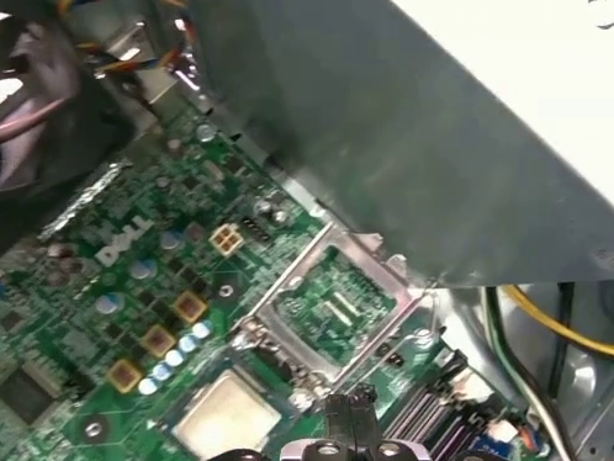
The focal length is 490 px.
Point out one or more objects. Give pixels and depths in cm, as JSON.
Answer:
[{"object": "grey power-supply box", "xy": [421, 106], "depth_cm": 10.2}]

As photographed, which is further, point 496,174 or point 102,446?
point 102,446

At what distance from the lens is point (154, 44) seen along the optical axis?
18.9 centimetres

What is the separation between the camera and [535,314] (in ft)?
0.631

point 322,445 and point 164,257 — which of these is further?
point 164,257

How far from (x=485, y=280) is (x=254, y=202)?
10.5cm

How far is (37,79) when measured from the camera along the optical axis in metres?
0.143

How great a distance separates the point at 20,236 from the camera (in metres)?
0.157

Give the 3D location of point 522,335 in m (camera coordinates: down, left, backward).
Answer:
(0.050, -0.103, -0.231)

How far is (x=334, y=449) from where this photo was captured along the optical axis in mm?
104

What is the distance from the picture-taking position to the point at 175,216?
0.213 meters

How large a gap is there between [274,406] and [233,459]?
0.109 m

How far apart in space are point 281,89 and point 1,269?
139 mm

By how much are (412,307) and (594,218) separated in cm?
12.3

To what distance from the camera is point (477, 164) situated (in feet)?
0.335

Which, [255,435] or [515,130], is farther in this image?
[255,435]

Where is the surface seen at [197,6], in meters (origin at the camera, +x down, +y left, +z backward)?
(-0.069, 0.034, -0.150)

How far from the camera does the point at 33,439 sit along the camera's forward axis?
19.4 centimetres
